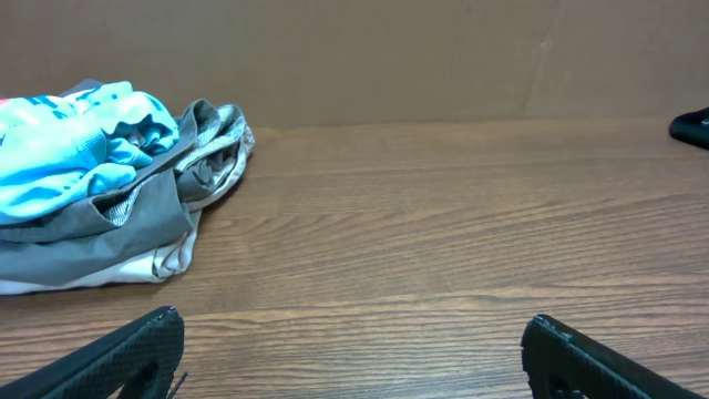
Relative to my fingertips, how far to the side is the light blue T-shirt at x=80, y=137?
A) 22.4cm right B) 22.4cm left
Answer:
B
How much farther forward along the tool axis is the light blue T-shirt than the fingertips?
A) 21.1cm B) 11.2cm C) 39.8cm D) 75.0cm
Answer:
A
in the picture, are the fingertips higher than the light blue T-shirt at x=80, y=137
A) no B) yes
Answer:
A
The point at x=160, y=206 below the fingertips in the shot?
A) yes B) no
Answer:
B
